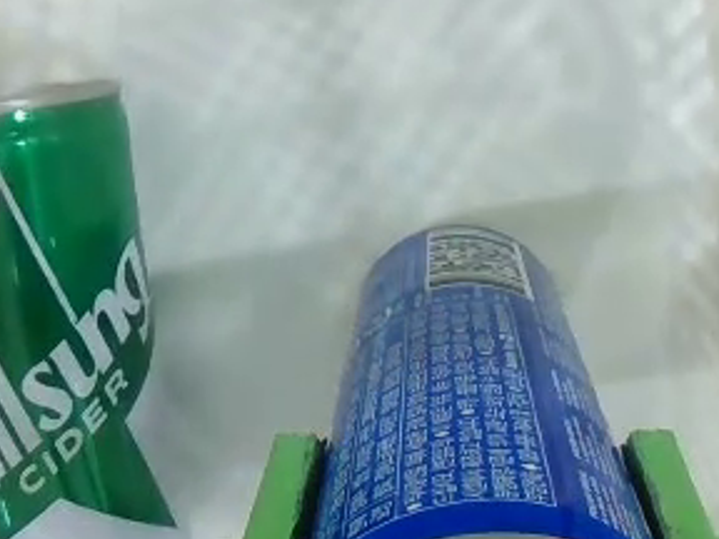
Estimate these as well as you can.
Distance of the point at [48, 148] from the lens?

17.4 cm.

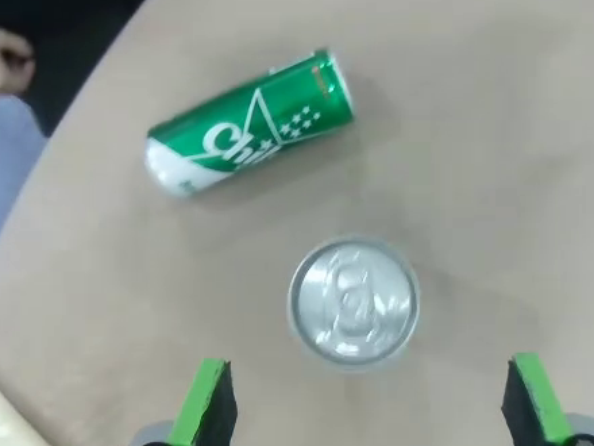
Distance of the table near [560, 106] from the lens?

30.3 cm.

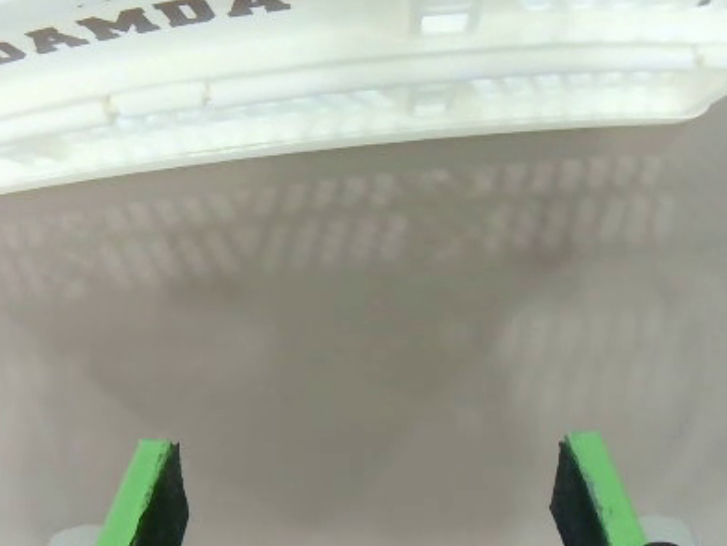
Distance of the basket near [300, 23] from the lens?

14.5 cm.

